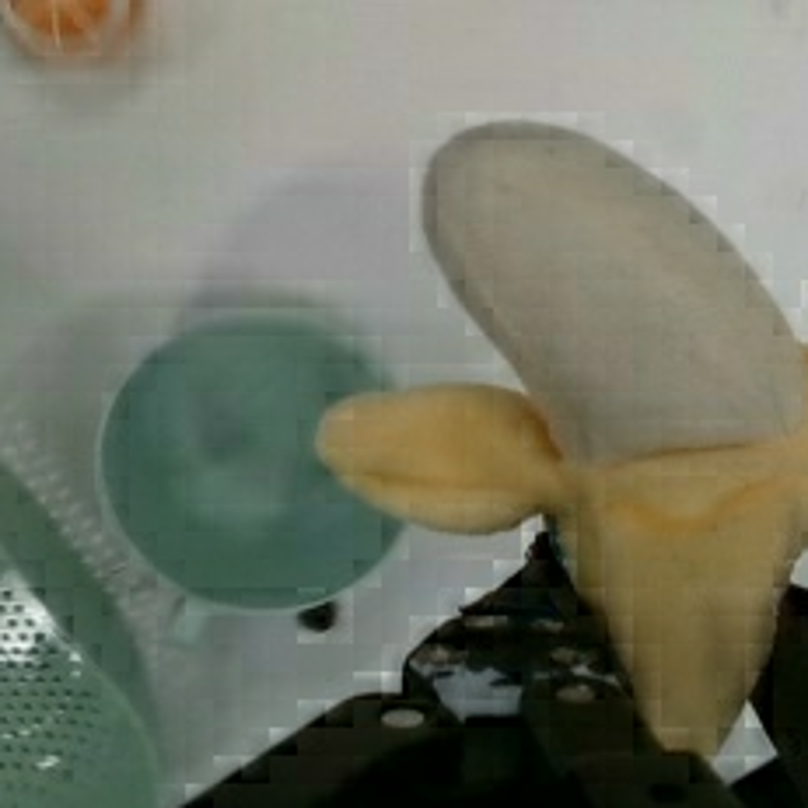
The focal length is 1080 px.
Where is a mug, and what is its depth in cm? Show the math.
Location: (232, 463)
Edges: (234, 321), (261, 606)
Apparent size = √((261 − 234)² + (606 − 321)²) = 286 px
Actual size ≈ 11.8 cm
Depth = focal length × actual size / apparent size = 1080 × 11.8 / 286 = 44.6 cm
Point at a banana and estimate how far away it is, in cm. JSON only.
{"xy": [659, 473], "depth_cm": 16.4}
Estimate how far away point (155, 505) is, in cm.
44.5
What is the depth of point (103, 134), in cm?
44.0
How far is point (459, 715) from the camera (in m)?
0.114
